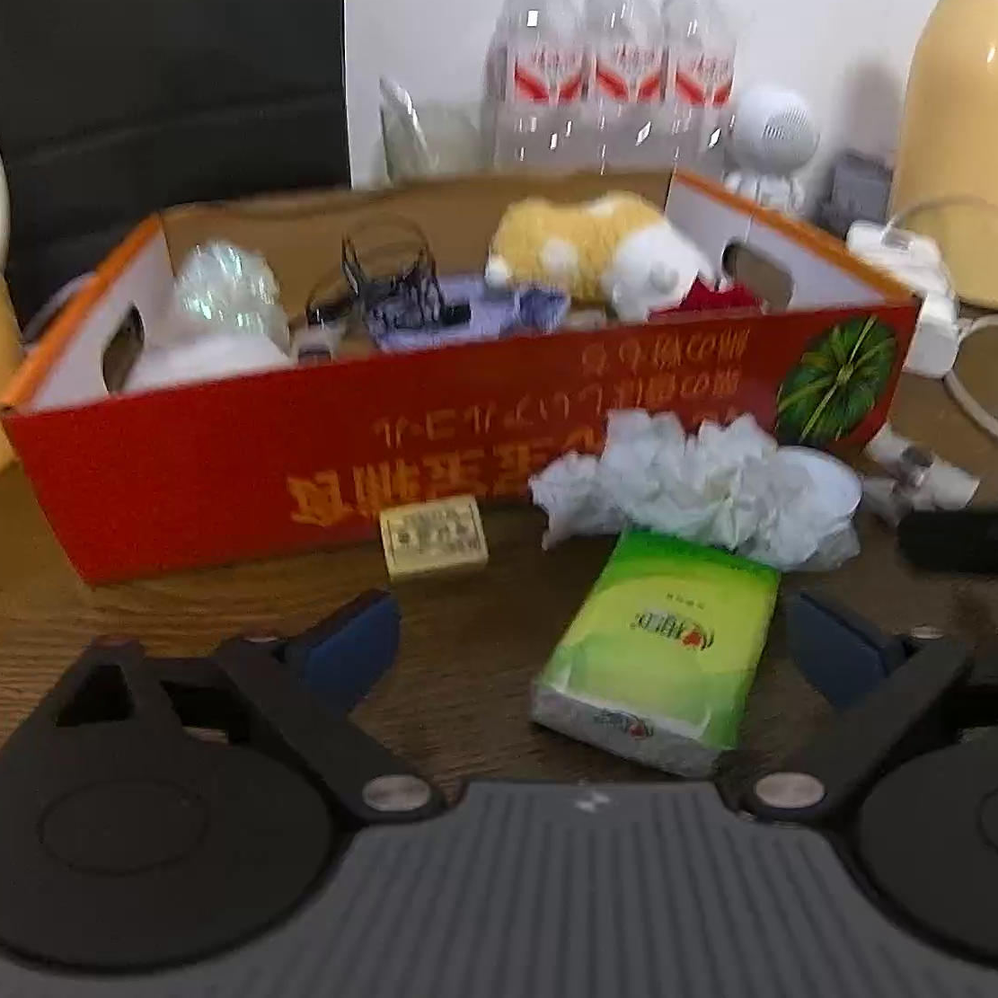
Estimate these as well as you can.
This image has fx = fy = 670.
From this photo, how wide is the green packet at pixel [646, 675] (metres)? 0.047 metres.
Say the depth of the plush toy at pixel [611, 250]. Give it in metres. 0.347 metres.
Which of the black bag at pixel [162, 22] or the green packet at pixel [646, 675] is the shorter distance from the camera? The green packet.
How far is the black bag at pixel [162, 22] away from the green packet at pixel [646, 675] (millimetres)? 416 millimetres.
